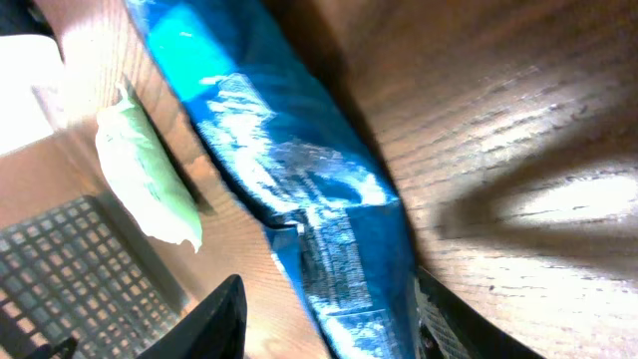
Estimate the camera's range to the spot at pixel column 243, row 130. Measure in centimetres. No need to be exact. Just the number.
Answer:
9
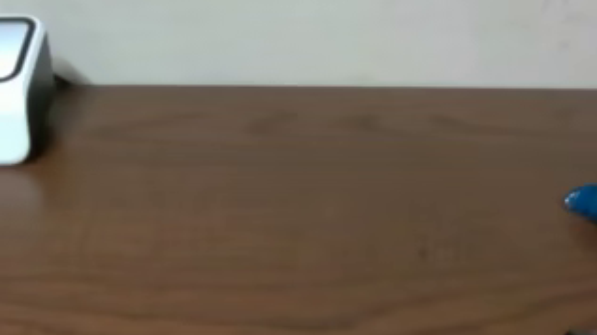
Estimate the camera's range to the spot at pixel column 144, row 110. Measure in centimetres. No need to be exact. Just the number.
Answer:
56
